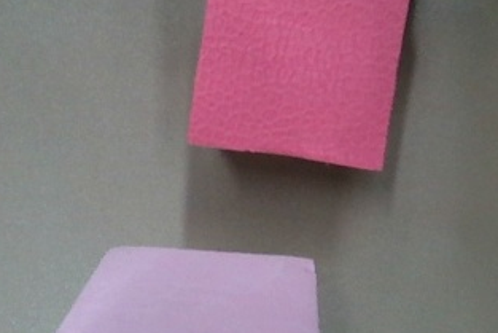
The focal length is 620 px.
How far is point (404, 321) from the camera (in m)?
0.26
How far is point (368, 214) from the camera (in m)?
0.25
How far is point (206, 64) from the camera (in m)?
0.19
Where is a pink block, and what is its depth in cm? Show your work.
Pixel: (304, 31)
Edges: (203, 43), (395, 69)
Apparent size = sqrt((395 - 203)^2 + (69 - 43)^2) = 194 px
True size ≈ 5.9 cm
Depth = focal length * true size / apparent size = 620 * 5.9 / 194 = 18.9 cm
